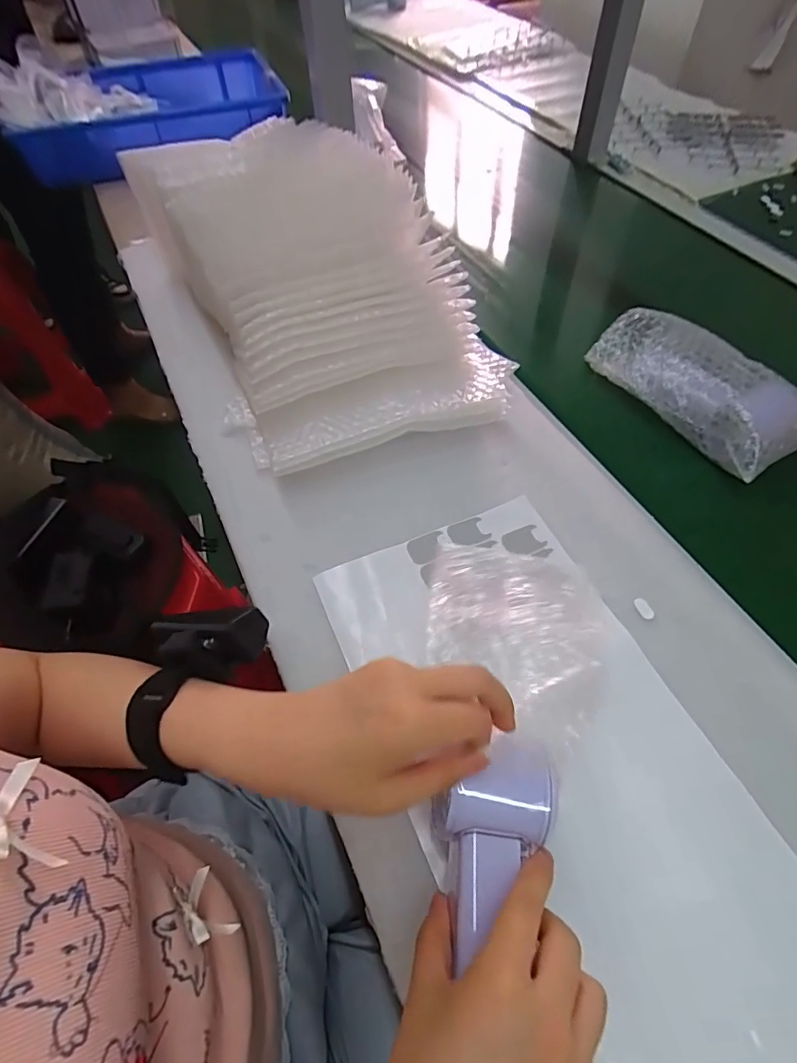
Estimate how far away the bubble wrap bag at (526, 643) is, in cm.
33.5
